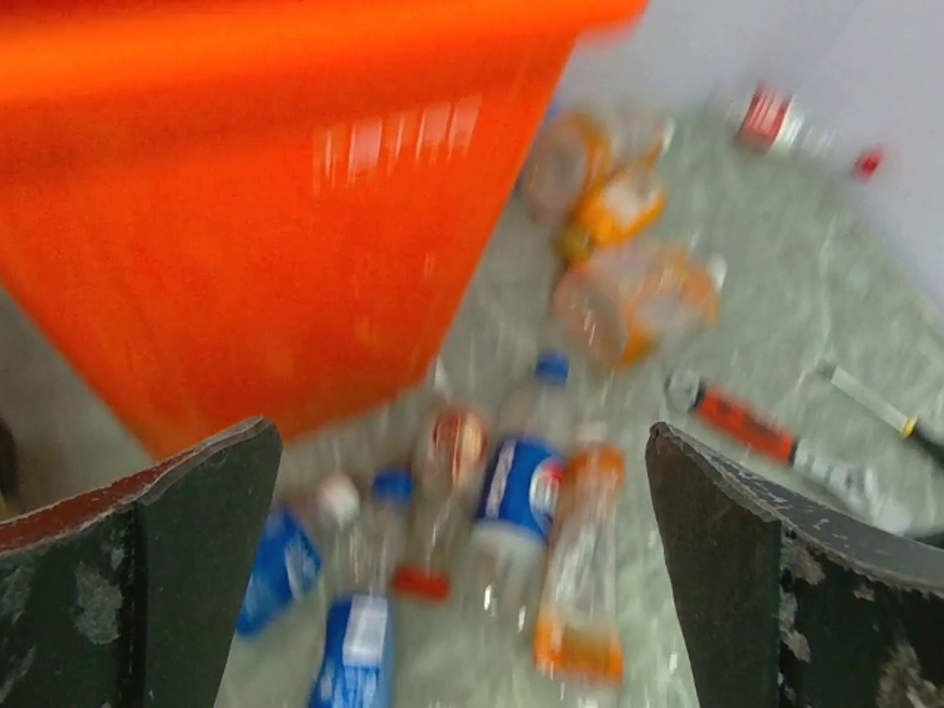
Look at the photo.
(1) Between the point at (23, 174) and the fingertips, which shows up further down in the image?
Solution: The fingertips are further down in the image.
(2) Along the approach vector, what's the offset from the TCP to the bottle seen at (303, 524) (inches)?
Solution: The gripper's remaining advance to be level with the bottle seen at (303, 524) is 4.0 inches.
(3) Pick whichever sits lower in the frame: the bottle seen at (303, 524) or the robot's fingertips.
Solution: In the frame, the bottle seen at (303, 524) appears lower than the robot's fingertips.
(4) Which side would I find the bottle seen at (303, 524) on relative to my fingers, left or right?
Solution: With the gripper as reference, the bottle seen at (303, 524) sits to the left.
